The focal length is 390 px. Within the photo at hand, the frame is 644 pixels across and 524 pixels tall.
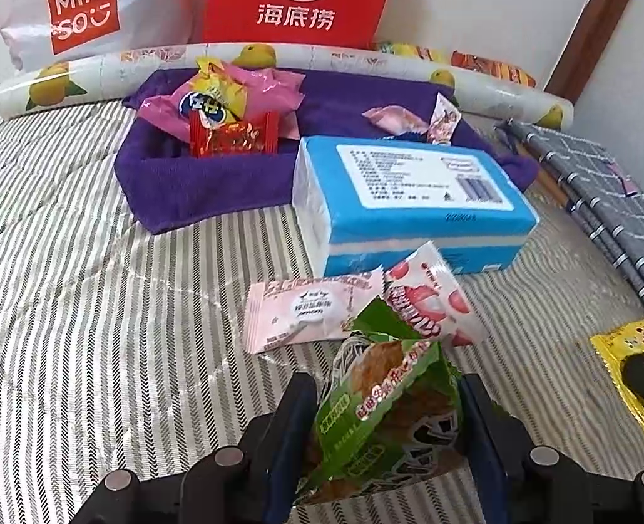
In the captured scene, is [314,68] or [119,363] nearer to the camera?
[119,363]

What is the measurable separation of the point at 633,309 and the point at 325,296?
301mm

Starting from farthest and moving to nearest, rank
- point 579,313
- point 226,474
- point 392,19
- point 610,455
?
point 392,19
point 579,313
point 610,455
point 226,474

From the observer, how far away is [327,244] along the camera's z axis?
0.210 metres

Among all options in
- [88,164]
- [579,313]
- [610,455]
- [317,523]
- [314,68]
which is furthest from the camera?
[314,68]

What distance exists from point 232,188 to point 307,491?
213 mm

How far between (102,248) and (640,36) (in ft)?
2.879

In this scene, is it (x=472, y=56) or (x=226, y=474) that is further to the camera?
(x=472, y=56)

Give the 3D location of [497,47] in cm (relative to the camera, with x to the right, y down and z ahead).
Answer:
(31.6, -42.0, 59.6)

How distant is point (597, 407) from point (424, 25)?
61.6 cm

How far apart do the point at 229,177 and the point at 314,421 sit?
0.641 feet

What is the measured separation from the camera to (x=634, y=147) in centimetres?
52.5

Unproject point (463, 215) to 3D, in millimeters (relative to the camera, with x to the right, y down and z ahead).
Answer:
(85, -29, 222)

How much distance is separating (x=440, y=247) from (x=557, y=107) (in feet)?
1.668

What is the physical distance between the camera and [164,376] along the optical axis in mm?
178

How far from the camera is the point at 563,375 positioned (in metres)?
0.216

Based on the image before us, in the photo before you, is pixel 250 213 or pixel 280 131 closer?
pixel 250 213

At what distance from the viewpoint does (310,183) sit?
0.234 m

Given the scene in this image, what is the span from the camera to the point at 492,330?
23.3 centimetres

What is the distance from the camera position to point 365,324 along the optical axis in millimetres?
131

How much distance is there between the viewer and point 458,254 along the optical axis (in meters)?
0.245

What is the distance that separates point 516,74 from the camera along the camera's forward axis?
0.581 metres

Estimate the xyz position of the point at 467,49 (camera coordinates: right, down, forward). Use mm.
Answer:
(251, -399, 594)
